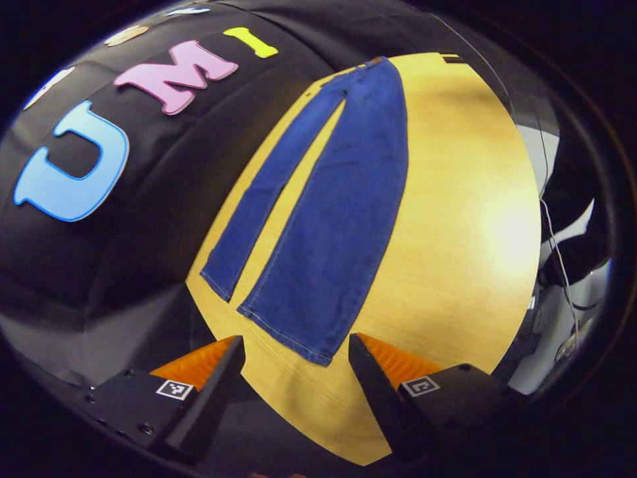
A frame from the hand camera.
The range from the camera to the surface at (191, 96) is 0.40m.
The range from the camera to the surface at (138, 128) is 0.32m.
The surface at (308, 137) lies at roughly 0.48m from the camera.
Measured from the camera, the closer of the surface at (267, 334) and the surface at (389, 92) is the surface at (267, 334).
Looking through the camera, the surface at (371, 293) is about 0.20m away.
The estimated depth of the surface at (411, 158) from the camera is 0.24m.
